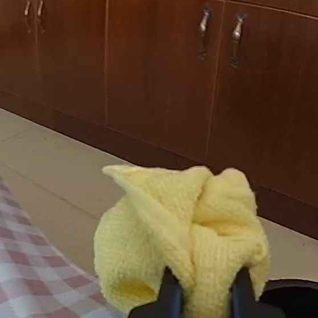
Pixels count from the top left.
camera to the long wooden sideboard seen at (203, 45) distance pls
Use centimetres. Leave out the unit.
82.1
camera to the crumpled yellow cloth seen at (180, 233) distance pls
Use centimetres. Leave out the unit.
11.4
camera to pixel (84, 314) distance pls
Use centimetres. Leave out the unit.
16.2
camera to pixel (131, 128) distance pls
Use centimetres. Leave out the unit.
108.2
